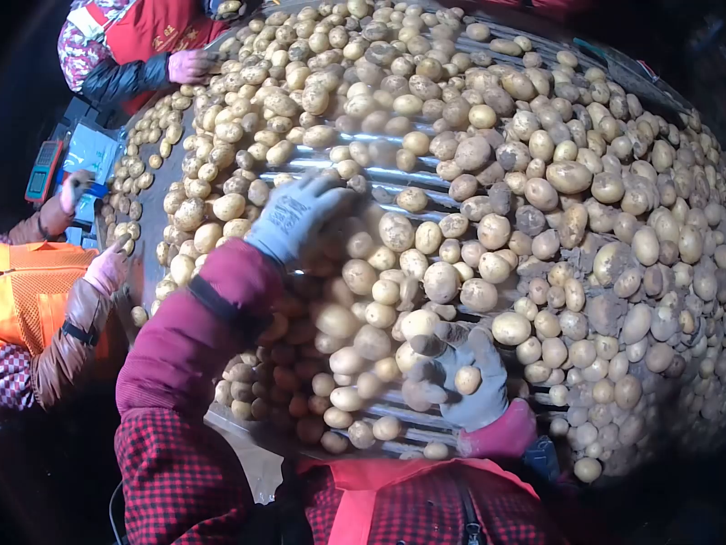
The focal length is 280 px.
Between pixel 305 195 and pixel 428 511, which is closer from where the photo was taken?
pixel 428 511

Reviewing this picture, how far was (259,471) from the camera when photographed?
1.743ft

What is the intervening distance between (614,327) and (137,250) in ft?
3.03

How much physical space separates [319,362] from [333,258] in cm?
15.5

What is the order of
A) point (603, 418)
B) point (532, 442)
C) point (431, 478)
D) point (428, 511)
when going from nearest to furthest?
1. point (428, 511)
2. point (431, 478)
3. point (532, 442)
4. point (603, 418)

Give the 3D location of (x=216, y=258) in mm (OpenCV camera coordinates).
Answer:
(-154, -15, 265)

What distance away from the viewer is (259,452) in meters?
0.60

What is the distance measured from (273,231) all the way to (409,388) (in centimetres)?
26.4

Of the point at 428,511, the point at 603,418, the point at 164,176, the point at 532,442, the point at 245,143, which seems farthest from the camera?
the point at 164,176

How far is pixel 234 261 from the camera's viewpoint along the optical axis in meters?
0.26

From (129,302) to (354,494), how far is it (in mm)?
666

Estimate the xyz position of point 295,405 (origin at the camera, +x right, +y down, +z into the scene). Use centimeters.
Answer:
(-10.6, 20.3, 38.7)

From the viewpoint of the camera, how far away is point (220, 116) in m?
0.41

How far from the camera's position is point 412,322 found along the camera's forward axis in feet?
1.10

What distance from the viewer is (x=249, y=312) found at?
284 mm

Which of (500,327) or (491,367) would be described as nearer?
(491,367)

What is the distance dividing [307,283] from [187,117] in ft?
1.92

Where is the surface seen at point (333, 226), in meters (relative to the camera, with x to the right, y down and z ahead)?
(-0.039, -0.061, 0.366)

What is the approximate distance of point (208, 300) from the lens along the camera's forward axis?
251mm

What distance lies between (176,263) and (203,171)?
0.15m

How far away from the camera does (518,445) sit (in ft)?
0.78

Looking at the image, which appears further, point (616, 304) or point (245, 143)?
point (245, 143)

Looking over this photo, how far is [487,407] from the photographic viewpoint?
0.27 meters
